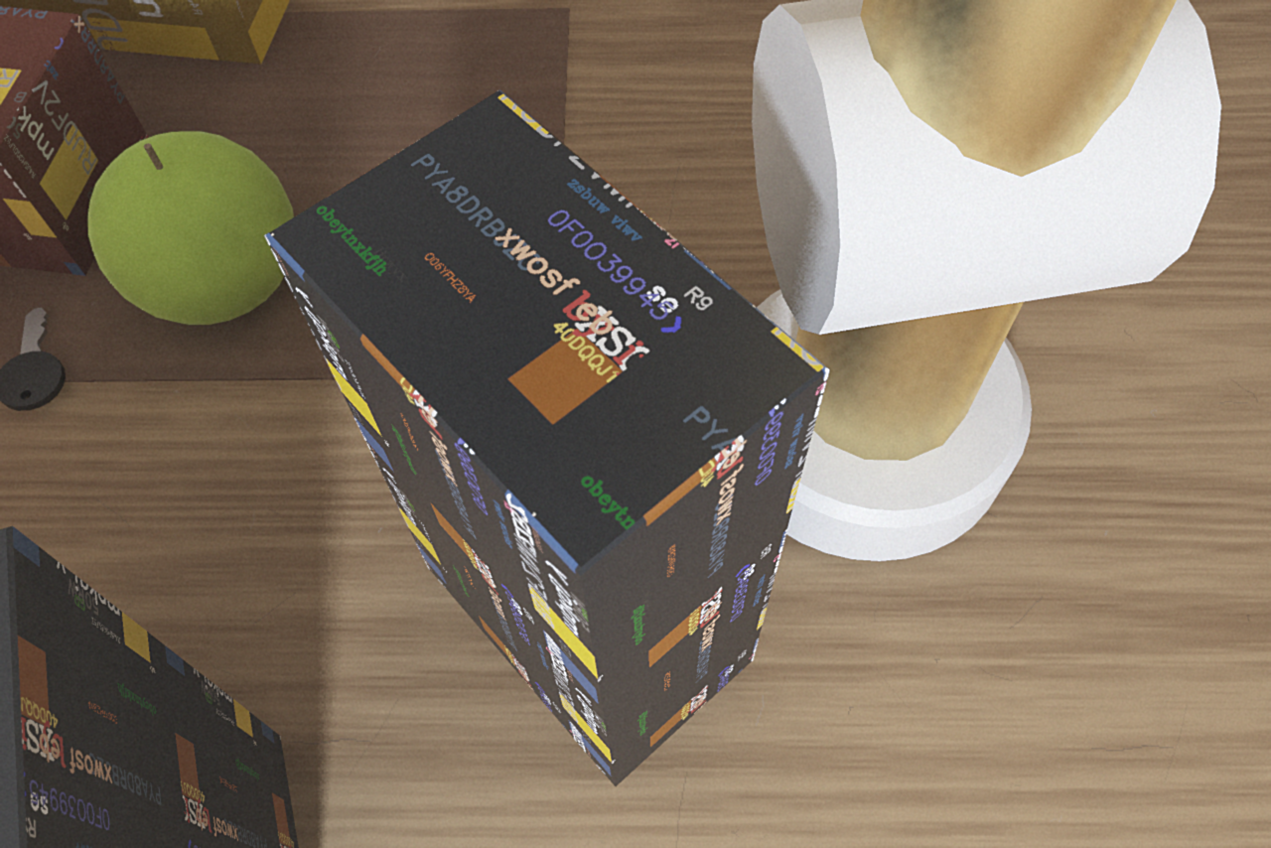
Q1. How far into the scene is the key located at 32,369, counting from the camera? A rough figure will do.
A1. 40 centimetres

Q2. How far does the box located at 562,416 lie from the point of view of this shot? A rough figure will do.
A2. 19 centimetres

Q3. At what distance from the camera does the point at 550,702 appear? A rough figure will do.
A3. 32 centimetres

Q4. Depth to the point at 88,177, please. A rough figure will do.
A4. 42 centimetres

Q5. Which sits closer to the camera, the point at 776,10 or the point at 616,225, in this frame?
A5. The point at 616,225

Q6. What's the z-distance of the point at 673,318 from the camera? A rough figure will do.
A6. 20 centimetres

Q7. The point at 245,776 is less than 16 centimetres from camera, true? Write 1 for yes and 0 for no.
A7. 0

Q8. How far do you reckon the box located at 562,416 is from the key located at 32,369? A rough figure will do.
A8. 30 centimetres

